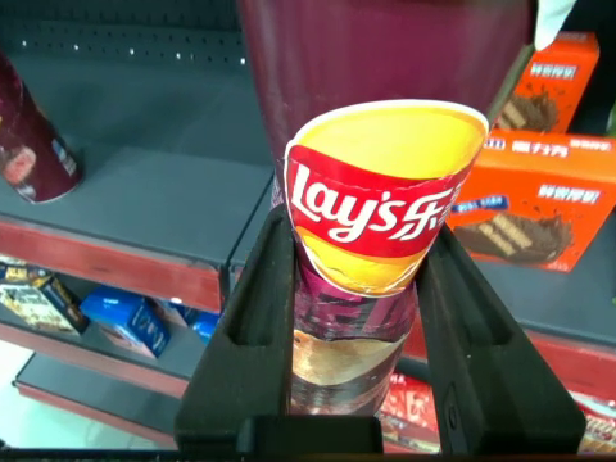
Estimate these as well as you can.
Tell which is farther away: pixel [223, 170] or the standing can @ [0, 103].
pixel [223, 170]
